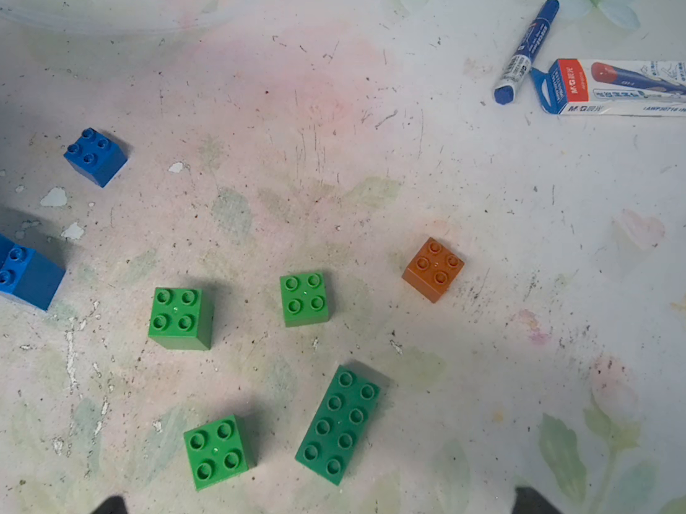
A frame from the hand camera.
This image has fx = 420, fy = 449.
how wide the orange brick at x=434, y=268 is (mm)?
31 mm
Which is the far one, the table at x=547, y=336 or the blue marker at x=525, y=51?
The blue marker
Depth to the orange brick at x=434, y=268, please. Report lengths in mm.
304 mm
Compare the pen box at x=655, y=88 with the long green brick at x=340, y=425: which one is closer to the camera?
The long green brick
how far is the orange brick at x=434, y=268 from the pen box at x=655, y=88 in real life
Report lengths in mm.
271 mm
